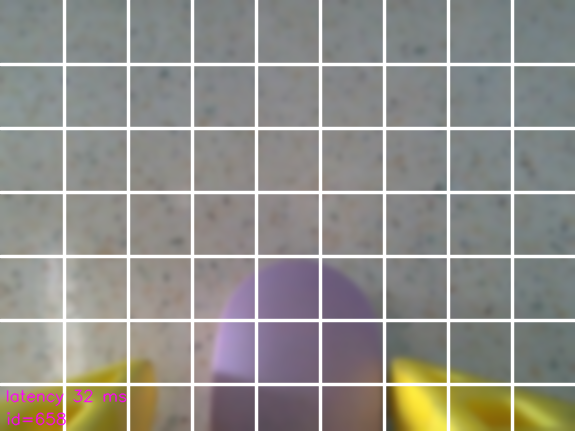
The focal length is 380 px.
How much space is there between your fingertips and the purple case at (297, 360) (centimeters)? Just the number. 1
